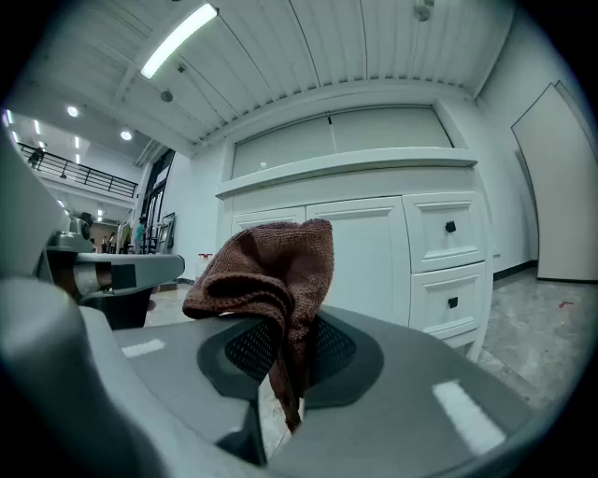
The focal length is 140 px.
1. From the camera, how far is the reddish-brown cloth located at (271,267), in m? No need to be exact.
Depth: 0.10 m.
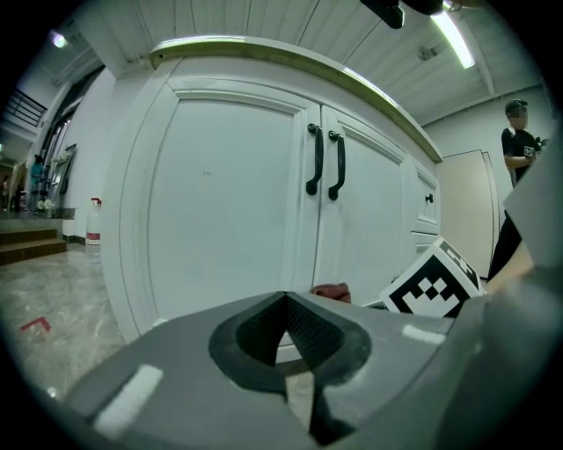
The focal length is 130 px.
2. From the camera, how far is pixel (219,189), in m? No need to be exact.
Depth: 0.16 m.
